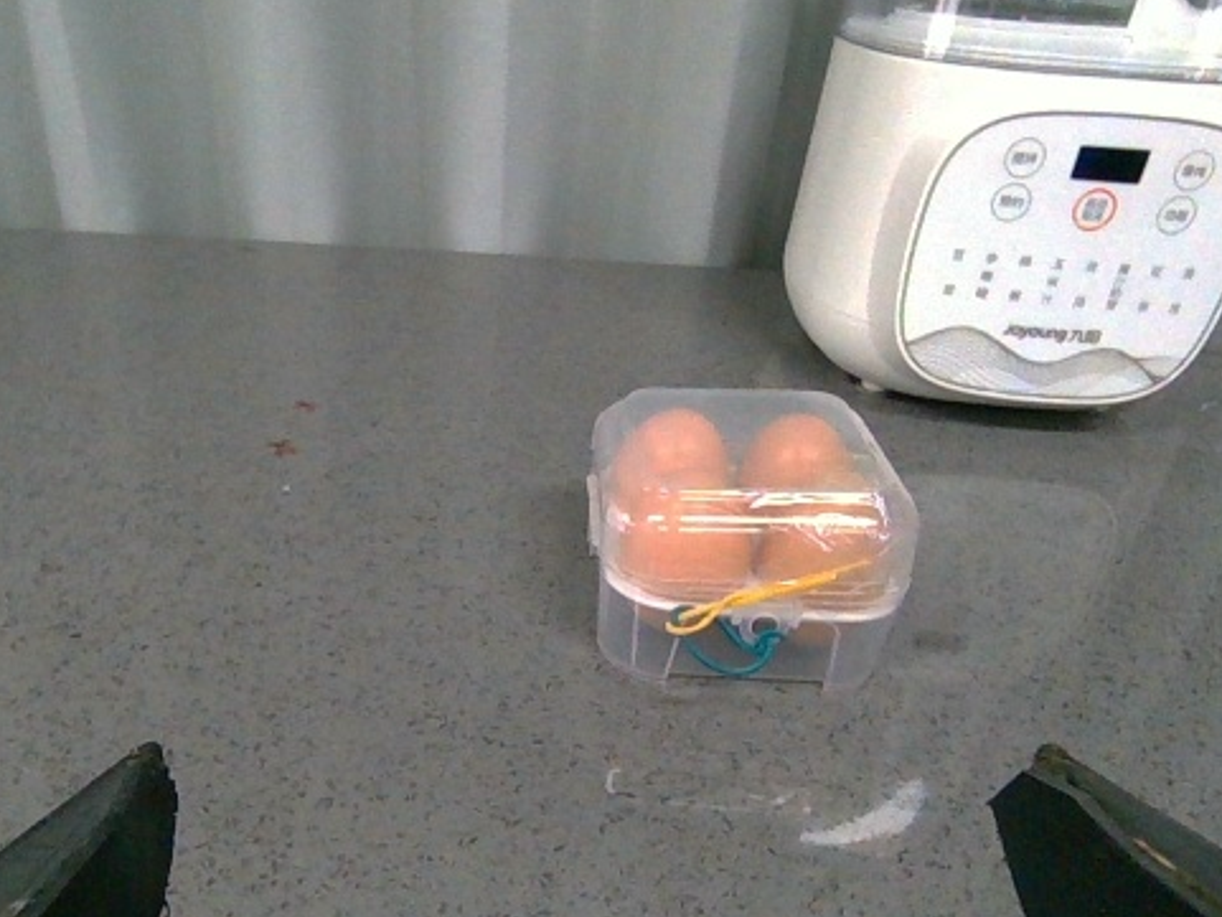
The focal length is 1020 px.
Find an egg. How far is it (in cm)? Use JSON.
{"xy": [799, 450], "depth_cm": 34.4}
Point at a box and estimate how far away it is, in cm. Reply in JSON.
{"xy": [748, 509], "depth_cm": 30.7}
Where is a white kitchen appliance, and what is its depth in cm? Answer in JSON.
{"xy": [1047, 128], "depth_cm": 43.6}
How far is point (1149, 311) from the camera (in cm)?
47.1
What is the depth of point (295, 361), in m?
0.552
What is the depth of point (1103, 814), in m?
0.087
